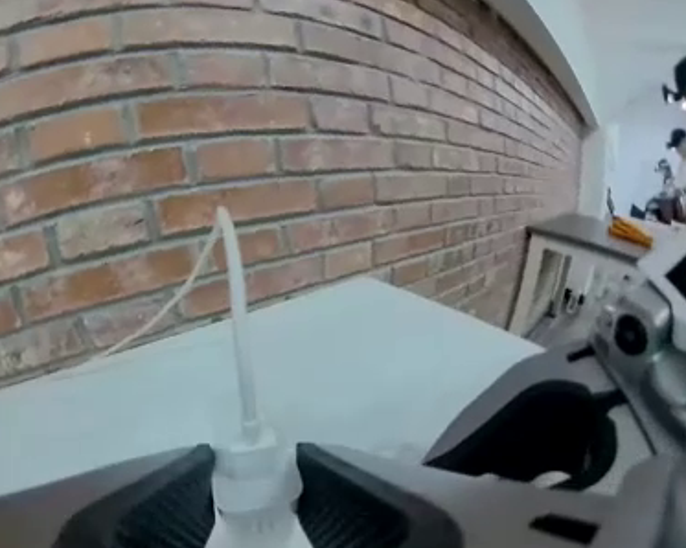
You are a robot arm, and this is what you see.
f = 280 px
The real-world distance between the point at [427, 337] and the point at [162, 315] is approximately 34.2 centimeters.
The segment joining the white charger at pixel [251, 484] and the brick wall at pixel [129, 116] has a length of 36.5 centimeters.
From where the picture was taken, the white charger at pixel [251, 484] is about 8.0 centimeters away.
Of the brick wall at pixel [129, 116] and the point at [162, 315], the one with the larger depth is the point at [162, 315].
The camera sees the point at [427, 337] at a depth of 35.0 centimeters.
